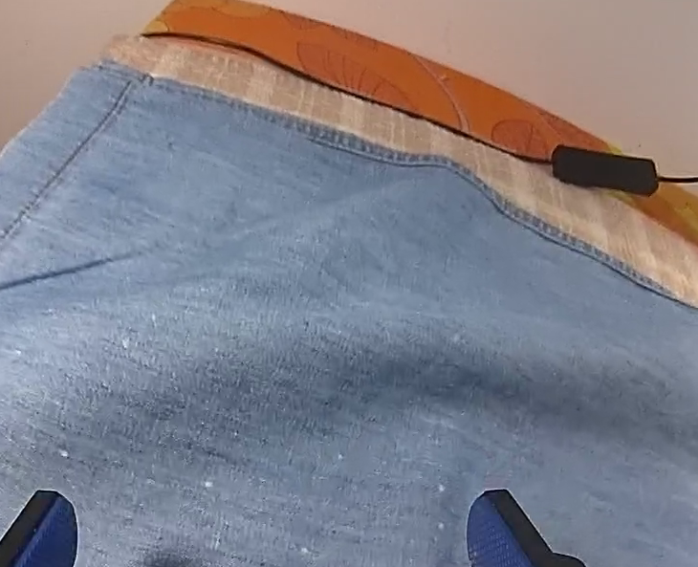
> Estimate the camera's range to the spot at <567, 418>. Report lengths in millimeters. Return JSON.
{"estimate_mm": 199}
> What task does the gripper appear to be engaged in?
The gripper appears to be handling or preparing to fold a piece of blue fabric.
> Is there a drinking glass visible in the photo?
No, there is no drinking glass visible in the photo.
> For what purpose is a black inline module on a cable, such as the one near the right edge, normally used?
Switching or controlling an electrical device.
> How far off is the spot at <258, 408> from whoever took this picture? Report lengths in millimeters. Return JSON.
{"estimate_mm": 155}
